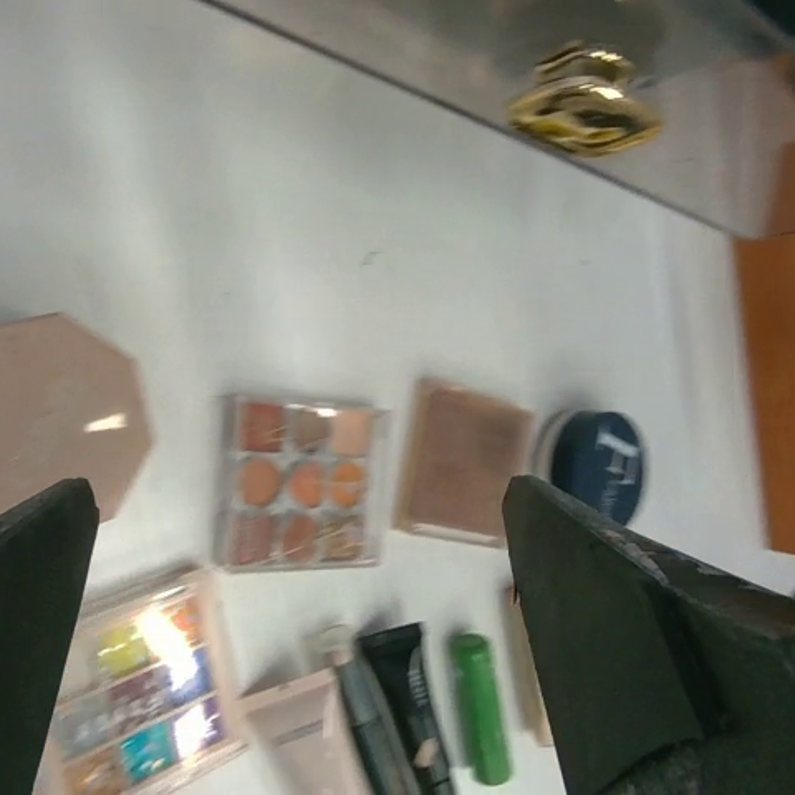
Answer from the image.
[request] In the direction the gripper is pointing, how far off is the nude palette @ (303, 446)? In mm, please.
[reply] 83 mm
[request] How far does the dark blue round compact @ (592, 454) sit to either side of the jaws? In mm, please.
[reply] Right: 142 mm
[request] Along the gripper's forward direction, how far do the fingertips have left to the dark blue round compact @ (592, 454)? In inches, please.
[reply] 4.7 in
